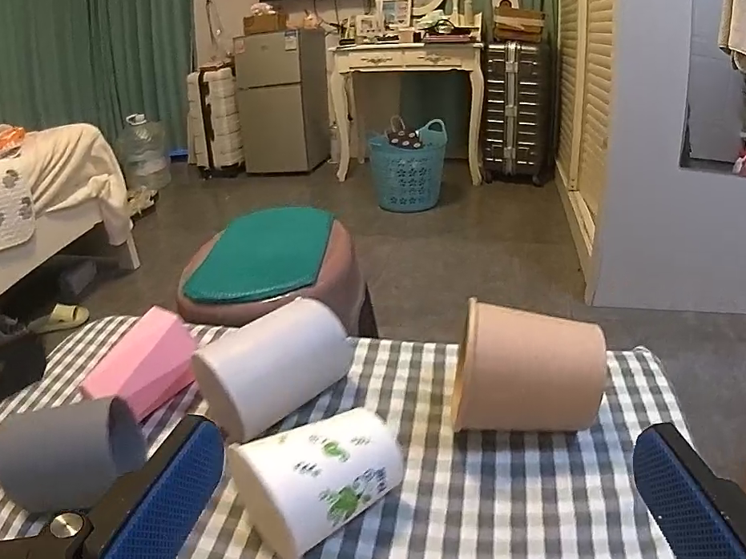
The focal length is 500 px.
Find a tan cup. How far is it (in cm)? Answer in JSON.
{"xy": [530, 370], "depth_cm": 28.2}
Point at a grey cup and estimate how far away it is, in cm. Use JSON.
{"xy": [62, 452], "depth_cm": 21.9}
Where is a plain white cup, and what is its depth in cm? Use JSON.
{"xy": [270, 366], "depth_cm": 30.8}
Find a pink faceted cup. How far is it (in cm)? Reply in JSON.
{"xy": [142, 361], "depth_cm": 31.6}
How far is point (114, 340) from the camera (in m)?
0.418
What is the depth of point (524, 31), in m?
2.106
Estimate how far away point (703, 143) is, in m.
1.149
